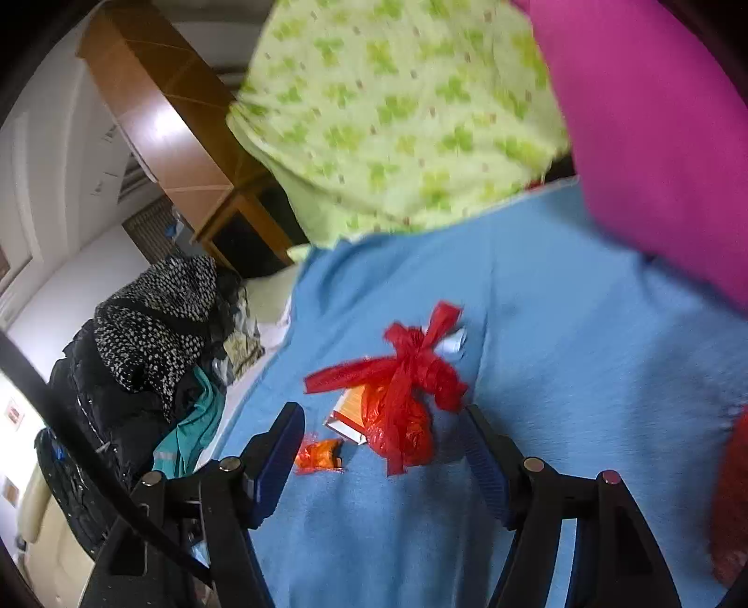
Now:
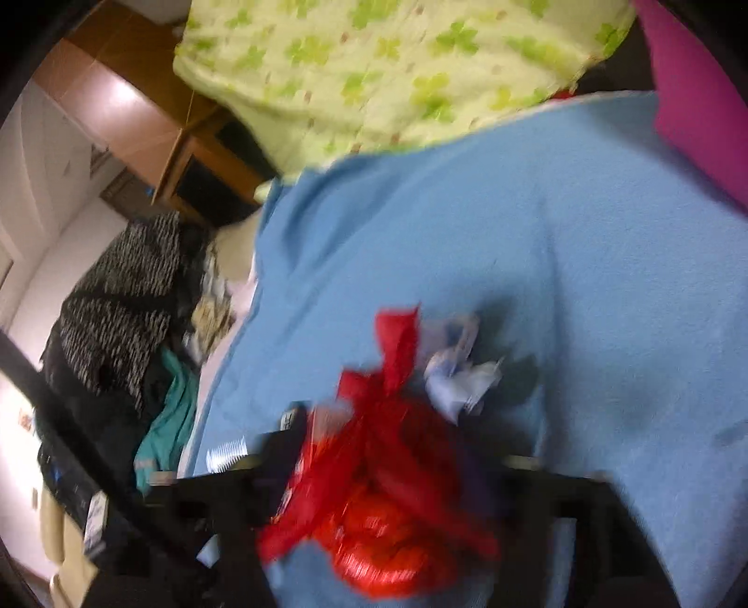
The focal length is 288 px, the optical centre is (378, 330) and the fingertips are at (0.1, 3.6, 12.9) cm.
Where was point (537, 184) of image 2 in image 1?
[496, 256]
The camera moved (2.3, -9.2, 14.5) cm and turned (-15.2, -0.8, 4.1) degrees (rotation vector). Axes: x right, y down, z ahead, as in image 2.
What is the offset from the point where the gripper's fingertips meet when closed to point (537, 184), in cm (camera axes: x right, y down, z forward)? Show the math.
Same point in image 1: (496, 256)
Lens distortion: too large to triangulate
Estimated depth ≈ 22.0 cm
Right of the camera ≈ 15.3 cm
Down from the camera ≈ -14.0 cm
From the fingertips = (right, down, depth) − fingertips = (15.3, -14.0, 22.0) − (0.1, 3.6, 12.9) = (15.2, -17.6, 9.1) cm
Between the fingers? no
